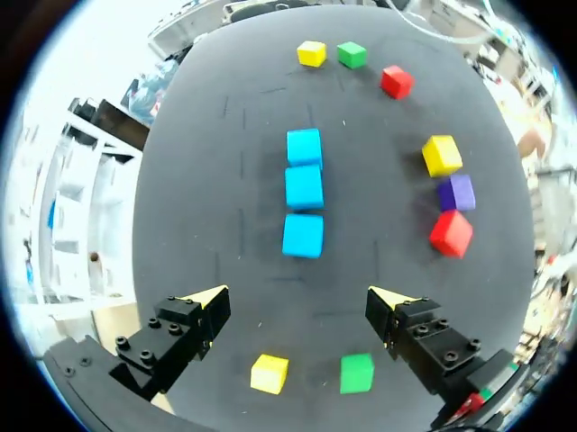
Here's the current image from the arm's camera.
extra camera distance the spot at pixel (x=212, y=97) compared to the yellow cube at pixel (x=269, y=373) = 96 millimetres.
the green cube at pixel (x=358, y=373) distance to camera = 125 millimetres.
sensor-to-spot at pixel (x=388, y=269) distance = 162 millimetres.
d(the green cube at pixel (x=358, y=373), the yellow cube at pixel (x=269, y=373)) = 84 millimetres.
measured depth of the spot at pixel (x=288, y=85) = 211 millimetres.
dist the spot at pixel (x=212, y=97) to the spot at pixel (x=308, y=301) = 316 millimetres.
measured distance the spot at pixel (x=288, y=85) to the spot at pixel (x=400, y=129) = 156 millimetres.
the spot at pixel (x=308, y=301) distance from viewpoint = 170 millimetres.
